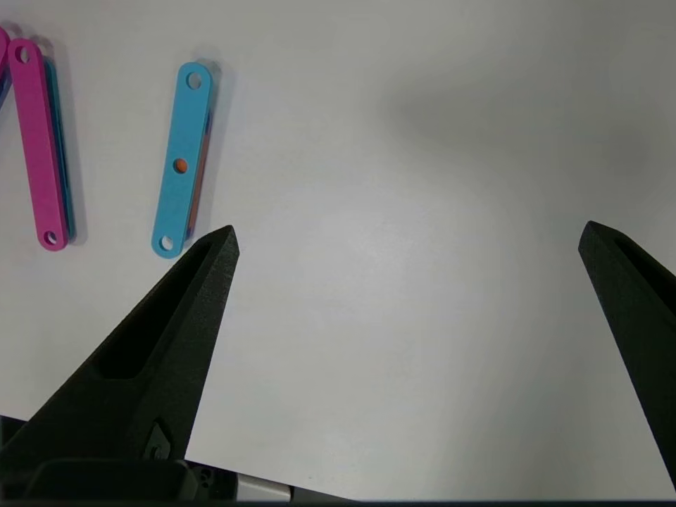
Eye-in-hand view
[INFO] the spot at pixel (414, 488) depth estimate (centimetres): 32
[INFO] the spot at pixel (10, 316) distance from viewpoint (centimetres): 36
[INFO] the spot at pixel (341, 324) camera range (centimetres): 30
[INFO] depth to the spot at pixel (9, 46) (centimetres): 29
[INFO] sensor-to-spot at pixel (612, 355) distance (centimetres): 27
